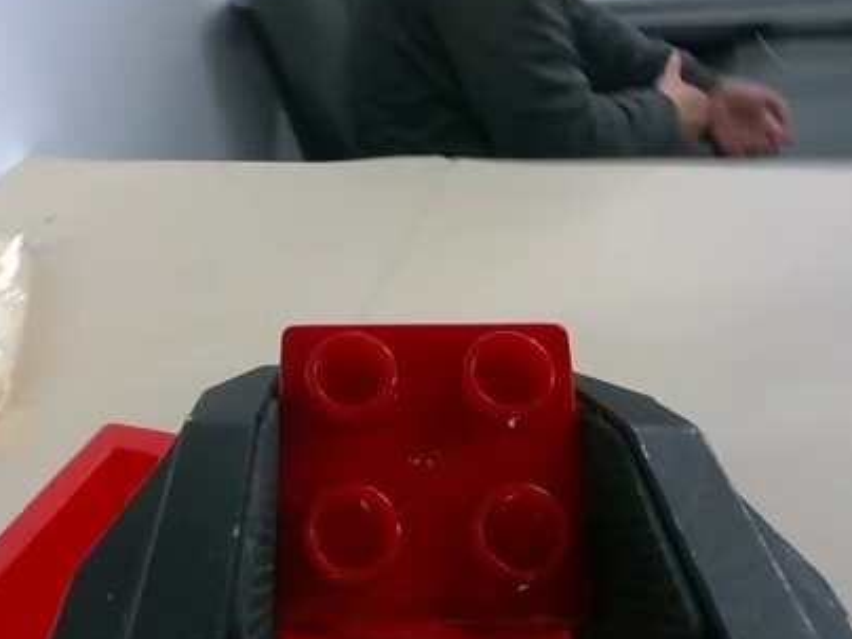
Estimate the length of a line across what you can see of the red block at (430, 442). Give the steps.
Real size ≈ 3.0 cm
Edge pixels: (429, 327), (432, 620)
Apparent size = √((432 - 429)² + (620 - 327)²) = 293 px
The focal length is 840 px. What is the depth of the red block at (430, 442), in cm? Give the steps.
Depth = focal length · real size / apparent size = 840 · 3.0 / 293 = 8.6 cm
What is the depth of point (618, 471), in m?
0.075
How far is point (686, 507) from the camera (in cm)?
6.7
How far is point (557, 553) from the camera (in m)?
0.081
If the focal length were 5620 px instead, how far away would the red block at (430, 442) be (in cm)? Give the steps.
Depth = focal length · real size / apparent size = 5620 · 3.0 / 293 = 57.5 cm
